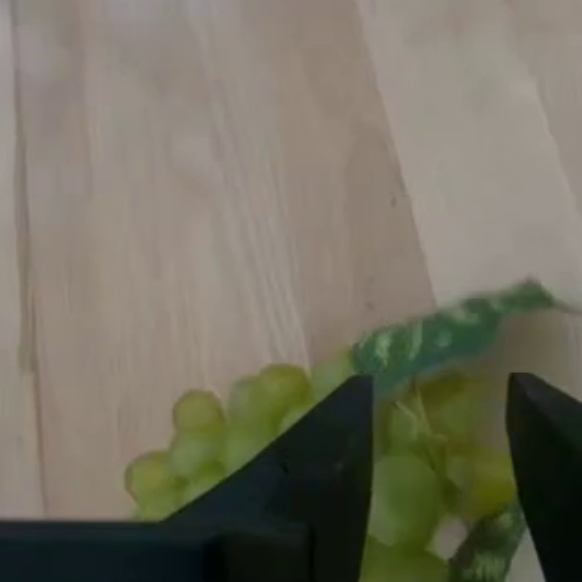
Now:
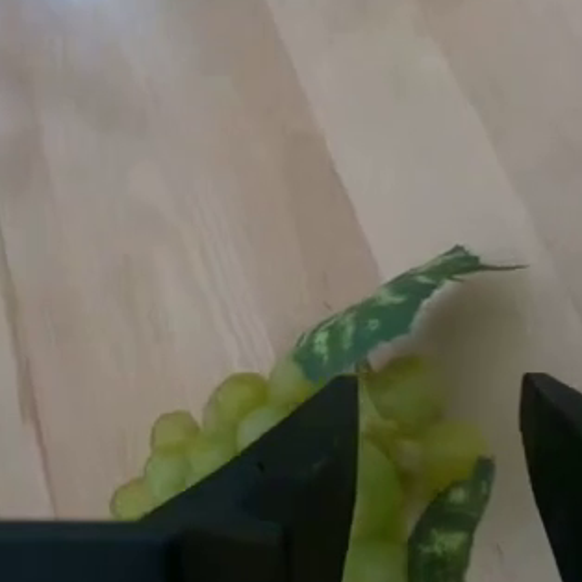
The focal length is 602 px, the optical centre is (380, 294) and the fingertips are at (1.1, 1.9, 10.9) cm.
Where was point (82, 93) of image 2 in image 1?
[136, 51]
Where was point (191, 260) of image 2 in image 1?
[232, 240]
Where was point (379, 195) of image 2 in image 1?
[443, 208]
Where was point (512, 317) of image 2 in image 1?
[564, 352]
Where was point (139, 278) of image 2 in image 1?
[172, 250]
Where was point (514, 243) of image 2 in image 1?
[578, 282]
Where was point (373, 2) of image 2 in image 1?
[468, 13]
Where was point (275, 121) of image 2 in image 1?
[343, 116]
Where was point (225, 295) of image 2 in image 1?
[263, 281]
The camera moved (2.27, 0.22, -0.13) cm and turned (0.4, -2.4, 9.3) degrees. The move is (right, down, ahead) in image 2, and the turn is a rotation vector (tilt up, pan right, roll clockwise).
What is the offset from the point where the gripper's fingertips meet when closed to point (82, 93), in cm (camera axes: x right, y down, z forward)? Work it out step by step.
Match in image 1: (136, 51)
Lens distortion: small
With the camera's turn undone = (136, 51) rotated by (-0.4, 2.4, -9.3) degrees = (131, 100)
Shift in x = 131 - 82 = 49 px
Pixels from centre = 131 - 380 = -249 px
Depth = (focal length · move right - pixels from centre · move ahead) / shift = (602 · 2.27 - (-249) · (-0.13)) / 49 = (1366.54 - 32.37) / 49 = 1334.17 / 49 = 27.2 cm
Right of the camera ≈ -13.6 cm
Down from the camera ≈ -9.2 cm
From the fingertips = (right, down, depth) - fingertips = (-13.6, -9.2, 27.2) - (1.1, 1.9, 10.9) = (-14.7, -11.1, 16.3) cm
Between the fingers? no
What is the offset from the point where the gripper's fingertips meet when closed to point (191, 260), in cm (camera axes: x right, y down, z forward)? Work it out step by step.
Match in image 1: (232, 240)
Lens distortion: small
With the camera's turn undone = (232, 240) rotated by (-0.4, 2.4, -9.3) degrees = (252, 267)
Shift in x = 252 - 191 = 61 px
Pixels from centre = 252 - 380 = -128 px
Depth = (focal length · move right - pixels from centre · move ahead) / shift = (602 · 2.27 - (-128) · (-0.13)) / 61 = (1366.54 - 16.64) / 61 = 1349.9 / 61 = 22.1 cm
Right of the camera = (x - centre x) · depth / focal length = (191 - 380) · 22.1 / 602 = -6.9 cm
Down from the camera = (y - centre y) · depth / focal length = (260 - 294) · 22.1 / 602 = -1.2 cm
From the fingertips = (right, down, depth) - fingertips = (-6.9, -1.2, 22.1) - (1.1, 1.9, 10.9) = (-8.0, -3.1, 11.2) cm
Between the fingers? no
